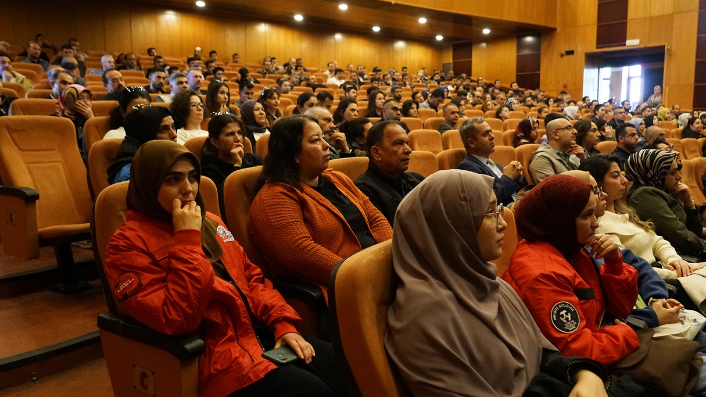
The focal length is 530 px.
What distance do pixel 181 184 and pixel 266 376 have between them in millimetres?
523

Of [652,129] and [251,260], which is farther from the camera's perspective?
[652,129]

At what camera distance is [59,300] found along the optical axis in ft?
8.02

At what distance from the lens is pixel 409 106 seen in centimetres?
560

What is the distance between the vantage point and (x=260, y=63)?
487 inches

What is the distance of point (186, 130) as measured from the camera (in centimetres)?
313

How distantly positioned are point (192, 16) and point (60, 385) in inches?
420

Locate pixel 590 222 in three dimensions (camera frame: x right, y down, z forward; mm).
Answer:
(658, 68, 1427)

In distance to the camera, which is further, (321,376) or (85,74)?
(85,74)

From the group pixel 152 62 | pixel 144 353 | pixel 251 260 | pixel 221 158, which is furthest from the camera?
pixel 152 62

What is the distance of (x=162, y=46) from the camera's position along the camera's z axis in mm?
10990

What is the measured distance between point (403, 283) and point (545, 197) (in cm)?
61

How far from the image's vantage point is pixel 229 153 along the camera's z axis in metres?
2.36

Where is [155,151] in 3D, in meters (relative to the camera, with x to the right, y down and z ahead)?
(-0.49, -0.12, 1.35)

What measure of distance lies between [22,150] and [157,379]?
1950 mm

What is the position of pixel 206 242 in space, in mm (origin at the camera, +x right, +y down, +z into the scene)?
(-391, 117, 1442)

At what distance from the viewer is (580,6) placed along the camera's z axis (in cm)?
1227

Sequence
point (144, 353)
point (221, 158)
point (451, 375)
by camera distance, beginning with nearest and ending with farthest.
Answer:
point (451, 375)
point (144, 353)
point (221, 158)

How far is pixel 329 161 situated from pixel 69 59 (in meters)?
5.47

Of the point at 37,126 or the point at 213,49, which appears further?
the point at 213,49

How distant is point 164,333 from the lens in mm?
1213

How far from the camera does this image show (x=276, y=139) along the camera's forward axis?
6.31 ft

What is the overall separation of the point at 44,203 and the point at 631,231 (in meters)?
2.70
